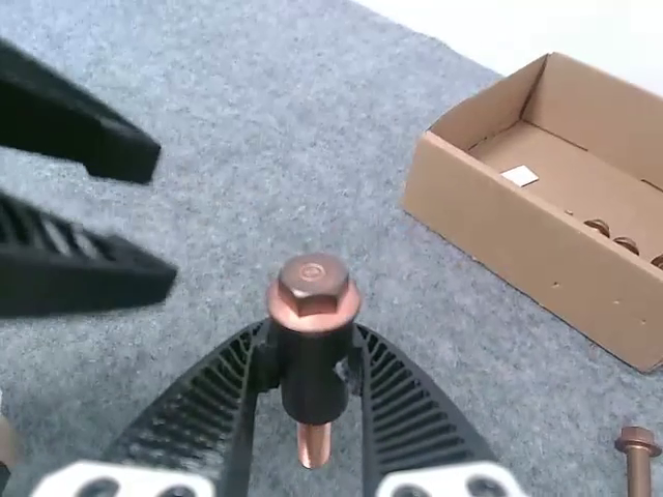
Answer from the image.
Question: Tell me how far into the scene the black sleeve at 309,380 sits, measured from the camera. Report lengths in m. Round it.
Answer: 0.11 meters

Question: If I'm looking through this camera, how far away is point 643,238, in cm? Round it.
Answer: 35 centimeters

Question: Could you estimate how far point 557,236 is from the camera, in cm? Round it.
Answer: 26 centimeters

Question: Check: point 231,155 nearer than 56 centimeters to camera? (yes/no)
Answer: Yes

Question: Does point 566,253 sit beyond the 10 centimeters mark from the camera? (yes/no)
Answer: Yes

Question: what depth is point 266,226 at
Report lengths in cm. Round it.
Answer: 32 centimeters

